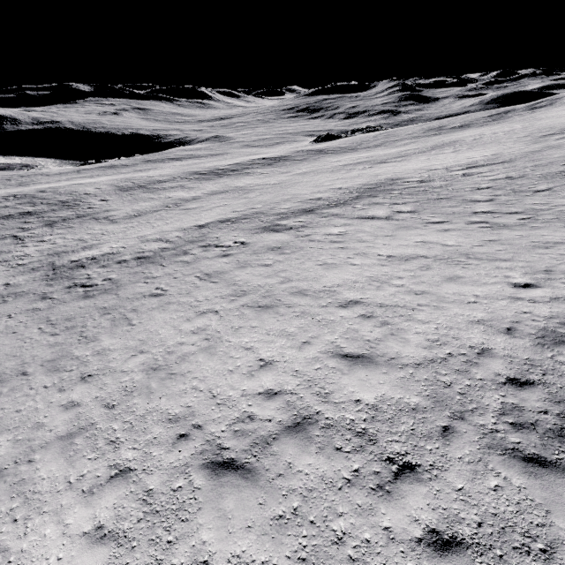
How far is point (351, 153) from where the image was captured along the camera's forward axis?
49500 mm

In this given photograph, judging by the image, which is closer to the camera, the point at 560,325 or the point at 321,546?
the point at 321,546

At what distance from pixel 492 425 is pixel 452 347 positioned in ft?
7.49

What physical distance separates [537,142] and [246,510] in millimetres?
39430

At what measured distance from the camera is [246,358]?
8.55 m

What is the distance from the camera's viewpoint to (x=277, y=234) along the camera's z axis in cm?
1773

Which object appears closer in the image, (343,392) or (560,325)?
(343,392)

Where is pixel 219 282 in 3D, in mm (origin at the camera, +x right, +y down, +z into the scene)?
(-2978, -21, 13328)

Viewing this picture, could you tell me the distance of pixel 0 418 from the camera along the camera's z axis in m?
8.10

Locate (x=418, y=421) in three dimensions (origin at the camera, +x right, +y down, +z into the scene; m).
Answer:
(2.94, 3.00, 6.09)

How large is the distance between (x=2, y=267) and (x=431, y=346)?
1119 inches

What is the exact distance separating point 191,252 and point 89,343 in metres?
8.05

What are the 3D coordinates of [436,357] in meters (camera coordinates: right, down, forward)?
(4.12, 1.99, 7.55)

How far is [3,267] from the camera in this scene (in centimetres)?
2089

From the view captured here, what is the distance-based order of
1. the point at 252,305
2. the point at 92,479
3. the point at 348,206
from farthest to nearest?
the point at 348,206, the point at 252,305, the point at 92,479

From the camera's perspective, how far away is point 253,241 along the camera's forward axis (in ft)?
56.8

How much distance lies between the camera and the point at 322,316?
982 cm

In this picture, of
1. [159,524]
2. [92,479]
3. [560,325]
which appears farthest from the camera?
[560,325]

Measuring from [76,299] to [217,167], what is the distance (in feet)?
140

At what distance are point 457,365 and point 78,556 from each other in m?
8.77

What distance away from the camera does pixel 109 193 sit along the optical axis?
39.2m

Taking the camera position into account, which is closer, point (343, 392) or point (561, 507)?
point (561, 507)

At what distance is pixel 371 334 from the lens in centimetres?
869
